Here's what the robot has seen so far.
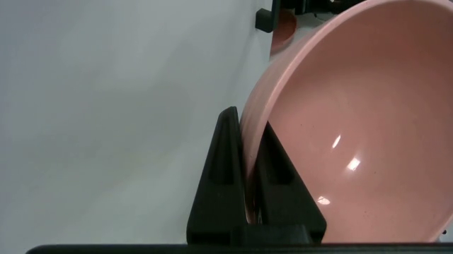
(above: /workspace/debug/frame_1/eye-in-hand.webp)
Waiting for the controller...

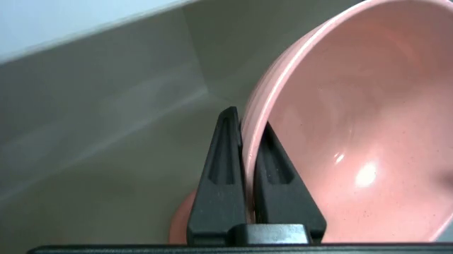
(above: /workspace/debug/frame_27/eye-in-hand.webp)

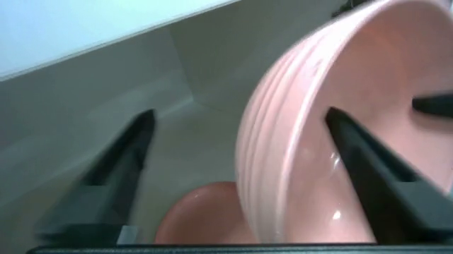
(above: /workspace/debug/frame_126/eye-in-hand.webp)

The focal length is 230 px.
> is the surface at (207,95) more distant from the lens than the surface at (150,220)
Yep
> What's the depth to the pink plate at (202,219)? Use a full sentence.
From the look of it, the pink plate at (202,219) is 13.3 inches from the camera.
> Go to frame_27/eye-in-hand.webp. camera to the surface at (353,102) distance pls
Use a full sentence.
The surface at (353,102) sits 6.2 inches from the camera.
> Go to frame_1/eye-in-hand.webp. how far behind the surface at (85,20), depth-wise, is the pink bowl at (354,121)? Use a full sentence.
With the surface at (85,20) set to zero depth, the pink bowl at (354,121) sits at 2.6 inches.
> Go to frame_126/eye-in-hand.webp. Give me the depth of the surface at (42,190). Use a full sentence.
In camera coordinates, the surface at (42,190) has a depth of 17.1 inches.
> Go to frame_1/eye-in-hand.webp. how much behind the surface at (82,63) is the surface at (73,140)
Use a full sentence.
The depth of the surface at (73,140) exceeds that of the surface at (82,63) by 0.8 inches.
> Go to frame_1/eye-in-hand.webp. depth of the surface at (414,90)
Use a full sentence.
Along the camera's viewing axis, the surface at (414,90) is 5.9 inches out.
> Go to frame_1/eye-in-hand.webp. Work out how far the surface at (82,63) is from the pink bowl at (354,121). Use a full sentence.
Going straight from the surface at (82,63) to the pink bowl at (354,121) covers 6.7 inches.
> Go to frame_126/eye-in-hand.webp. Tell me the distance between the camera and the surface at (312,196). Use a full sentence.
The surface at (312,196) appears at a camera distance of 6.8 inches.
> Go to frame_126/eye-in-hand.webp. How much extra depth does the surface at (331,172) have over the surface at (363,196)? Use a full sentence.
Compared with the surface at (363,196), the surface at (331,172) is farther from the lens by 3.2 inches.
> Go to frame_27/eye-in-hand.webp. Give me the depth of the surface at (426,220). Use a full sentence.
Seen from the camera, the surface at (426,220) lies at a depth of 5.9 inches.
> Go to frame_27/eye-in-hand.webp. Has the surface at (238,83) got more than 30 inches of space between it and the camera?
Nope
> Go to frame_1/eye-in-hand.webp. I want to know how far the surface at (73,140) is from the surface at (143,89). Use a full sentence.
The surface at (73,140) and the surface at (143,89) sit about 1.9 inches from each other.
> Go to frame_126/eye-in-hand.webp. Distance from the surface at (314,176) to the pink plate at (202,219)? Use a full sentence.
Going straight from the pink plate at (202,219) to the surface at (314,176) covers 8.4 inches.
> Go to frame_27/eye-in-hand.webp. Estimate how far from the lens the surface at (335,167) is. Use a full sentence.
The distance between the lens and the surface at (335,167) is 6.5 inches.
